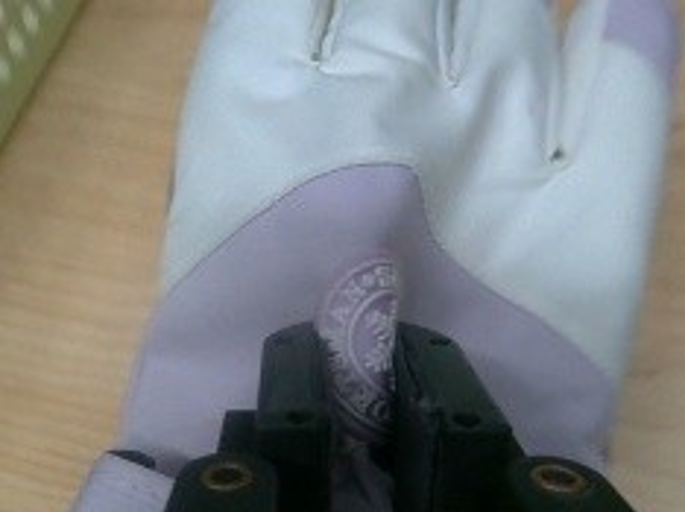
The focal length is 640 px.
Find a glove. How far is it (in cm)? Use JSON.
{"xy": [420, 156], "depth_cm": 12.3}
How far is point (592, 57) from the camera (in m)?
0.141
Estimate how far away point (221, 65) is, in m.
0.142
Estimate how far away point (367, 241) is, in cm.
11.1
